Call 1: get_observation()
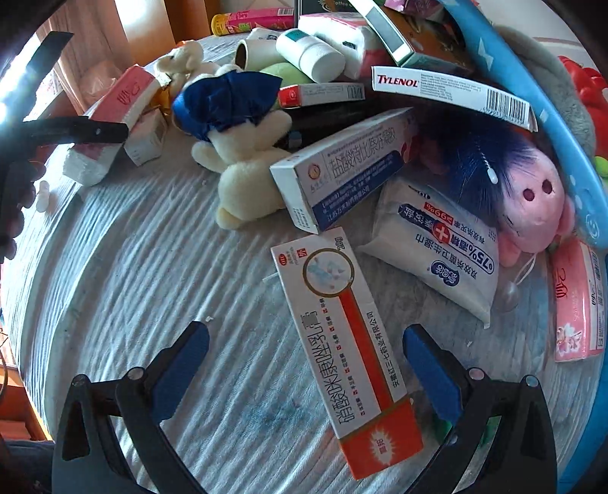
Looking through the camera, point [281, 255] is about 12.0 cm away.
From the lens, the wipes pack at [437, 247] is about 12.4 cm away.
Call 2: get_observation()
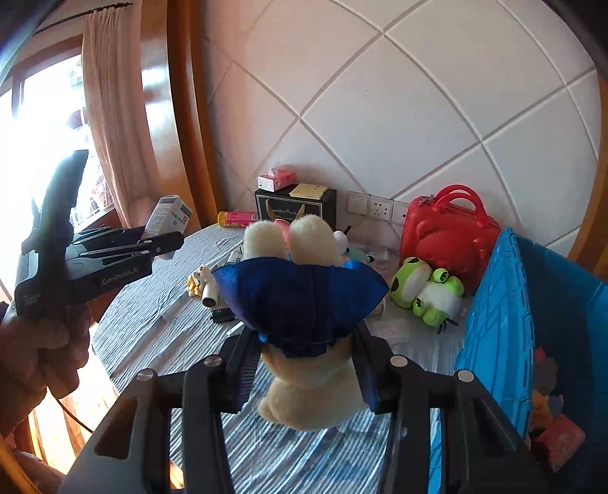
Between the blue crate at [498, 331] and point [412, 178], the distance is 55.7 cm.
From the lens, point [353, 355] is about 9.9 cm away.
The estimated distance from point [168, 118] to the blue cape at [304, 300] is 115.9 cm.
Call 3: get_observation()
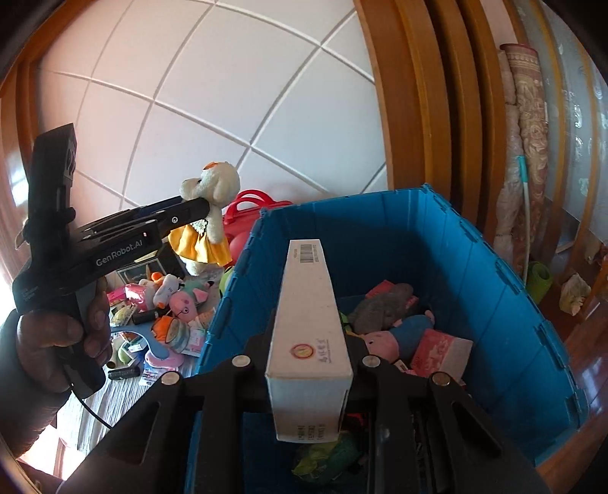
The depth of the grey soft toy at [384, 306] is 49.4 cm.
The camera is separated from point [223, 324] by 27.4 cm.
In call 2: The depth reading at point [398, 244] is 79.7 cm.
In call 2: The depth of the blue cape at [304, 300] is 8.8 cm.
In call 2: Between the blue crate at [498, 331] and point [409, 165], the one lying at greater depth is point [409, 165].
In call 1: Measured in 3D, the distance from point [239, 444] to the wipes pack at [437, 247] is 16.6 cm.
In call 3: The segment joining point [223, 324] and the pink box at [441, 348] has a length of 33.7 cm.
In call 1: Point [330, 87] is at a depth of 14.3 cm.
